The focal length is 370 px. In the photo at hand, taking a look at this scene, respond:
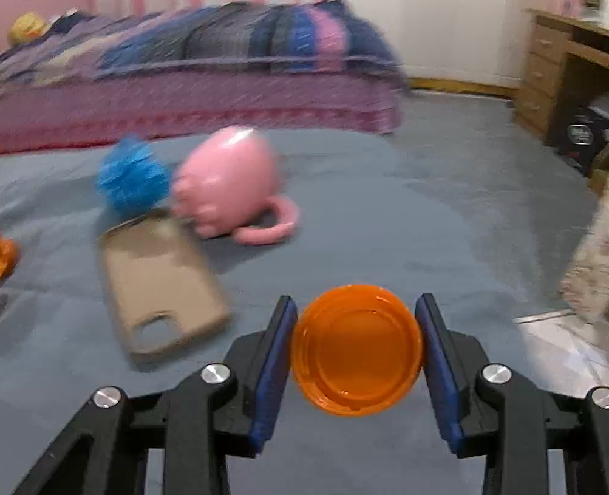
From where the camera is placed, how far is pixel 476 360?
0.082 metres

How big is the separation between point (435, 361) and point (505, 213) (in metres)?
1.307

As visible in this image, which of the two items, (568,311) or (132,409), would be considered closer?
(132,409)

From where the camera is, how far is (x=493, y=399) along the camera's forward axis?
2.65 inches

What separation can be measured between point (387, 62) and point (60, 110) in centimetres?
115.6

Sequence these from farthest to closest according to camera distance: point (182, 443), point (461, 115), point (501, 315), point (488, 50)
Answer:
1. point (488, 50)
2. point (461, 115)
3. point (501, 315)
4. point (182, 443)

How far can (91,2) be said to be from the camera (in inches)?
93.25

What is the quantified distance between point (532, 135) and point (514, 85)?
32.47 inches

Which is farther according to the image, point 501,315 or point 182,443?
point 501,315

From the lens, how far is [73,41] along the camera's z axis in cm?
147.5

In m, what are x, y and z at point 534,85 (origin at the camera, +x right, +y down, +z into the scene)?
(1.290, -0.905, 1.682)

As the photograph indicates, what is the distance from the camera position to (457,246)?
28.9 centimetres

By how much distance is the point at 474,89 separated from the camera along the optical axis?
233.1cm

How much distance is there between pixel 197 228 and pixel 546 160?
182.8 cm

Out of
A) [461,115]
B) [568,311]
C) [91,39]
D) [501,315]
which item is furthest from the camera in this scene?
[461,115]

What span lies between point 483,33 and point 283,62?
1921 mm

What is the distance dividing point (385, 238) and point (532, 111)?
203.4 cm

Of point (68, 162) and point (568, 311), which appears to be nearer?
point (68, 162)

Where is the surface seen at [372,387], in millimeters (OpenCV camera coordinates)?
(19, 41, 104)

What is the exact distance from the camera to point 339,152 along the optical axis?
0.405 m

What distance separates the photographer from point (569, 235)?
1.080 meters

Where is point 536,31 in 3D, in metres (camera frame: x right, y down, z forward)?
(1.289, -1.205, 1.551)

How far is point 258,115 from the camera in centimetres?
112.0
